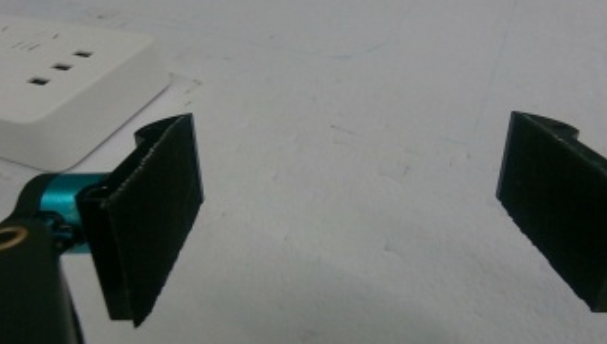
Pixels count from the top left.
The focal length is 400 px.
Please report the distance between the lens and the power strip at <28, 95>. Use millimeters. 188
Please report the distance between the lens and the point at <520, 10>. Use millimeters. 289
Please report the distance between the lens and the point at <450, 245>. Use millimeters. 147
